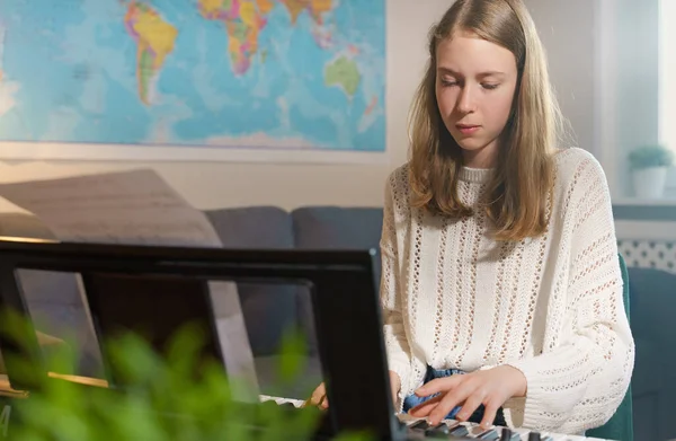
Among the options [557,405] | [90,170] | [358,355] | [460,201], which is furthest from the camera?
[90,170]

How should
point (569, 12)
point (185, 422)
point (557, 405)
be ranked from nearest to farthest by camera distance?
point (185, 422)
point (557, 405)
point (569, 12)

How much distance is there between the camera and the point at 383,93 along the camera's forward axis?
11.3ft

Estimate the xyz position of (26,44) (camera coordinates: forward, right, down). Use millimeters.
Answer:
(2723, -981, -553)

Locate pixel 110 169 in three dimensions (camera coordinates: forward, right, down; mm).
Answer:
(2893, -759, -170)

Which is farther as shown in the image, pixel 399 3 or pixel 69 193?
pixel 399 3

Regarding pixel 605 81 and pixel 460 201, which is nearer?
pixel 460 201

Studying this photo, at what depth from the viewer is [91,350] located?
1.80 feet

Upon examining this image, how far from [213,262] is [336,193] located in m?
2.89

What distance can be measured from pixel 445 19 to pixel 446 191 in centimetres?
26

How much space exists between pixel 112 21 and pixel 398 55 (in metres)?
1.17

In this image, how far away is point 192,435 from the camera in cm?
28

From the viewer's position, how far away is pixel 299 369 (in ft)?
1.03

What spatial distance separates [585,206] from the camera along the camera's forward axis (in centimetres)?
126

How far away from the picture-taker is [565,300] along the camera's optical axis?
1.26 meters

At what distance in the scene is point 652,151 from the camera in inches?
128

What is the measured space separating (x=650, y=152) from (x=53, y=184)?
7.06 ft

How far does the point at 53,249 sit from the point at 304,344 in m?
0.26

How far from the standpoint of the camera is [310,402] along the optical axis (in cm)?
54

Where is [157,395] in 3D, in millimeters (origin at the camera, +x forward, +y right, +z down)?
(309, -65, 62)

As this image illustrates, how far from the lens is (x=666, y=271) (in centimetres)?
309

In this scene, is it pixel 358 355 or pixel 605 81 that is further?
pixel 605 81

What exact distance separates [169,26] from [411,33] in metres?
1.03
